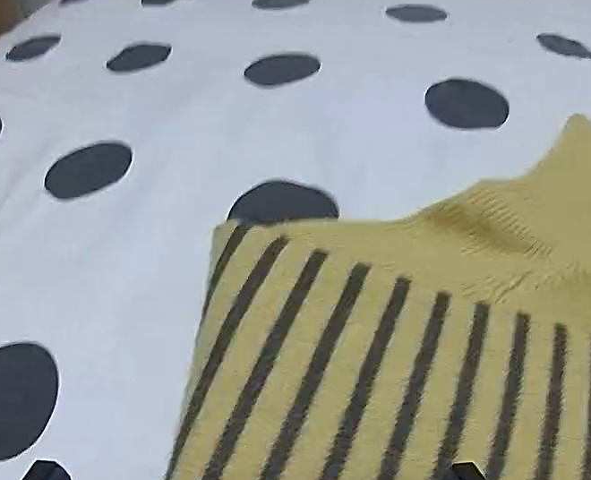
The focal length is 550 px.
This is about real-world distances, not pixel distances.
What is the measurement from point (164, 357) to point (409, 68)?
253mm

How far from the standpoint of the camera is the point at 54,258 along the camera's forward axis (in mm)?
245

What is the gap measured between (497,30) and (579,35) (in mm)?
73

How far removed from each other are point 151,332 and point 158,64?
0.259m

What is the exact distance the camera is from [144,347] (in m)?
0.202

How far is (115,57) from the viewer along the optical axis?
41.8cm

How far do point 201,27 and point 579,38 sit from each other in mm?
312

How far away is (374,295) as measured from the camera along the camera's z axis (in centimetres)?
20.8

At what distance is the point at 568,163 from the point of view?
26.4 cm

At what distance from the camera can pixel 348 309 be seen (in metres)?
0.205

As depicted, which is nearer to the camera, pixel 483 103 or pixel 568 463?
pixel 568 463

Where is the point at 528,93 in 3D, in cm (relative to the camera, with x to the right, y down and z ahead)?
(14.7, -9.6, 32.0)

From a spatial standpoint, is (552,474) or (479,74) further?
(479,74)

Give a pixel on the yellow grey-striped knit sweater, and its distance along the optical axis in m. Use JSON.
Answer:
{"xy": [580, 434], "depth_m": 0.154}

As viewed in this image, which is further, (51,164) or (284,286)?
(51,164)

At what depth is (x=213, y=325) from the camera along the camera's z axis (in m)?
0.204

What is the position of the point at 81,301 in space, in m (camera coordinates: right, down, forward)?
(-0.091, 0.025, 0.222)

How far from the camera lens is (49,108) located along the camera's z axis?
1.188 ft

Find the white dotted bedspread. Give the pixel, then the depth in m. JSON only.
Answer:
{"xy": [177, 94], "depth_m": 0.353}
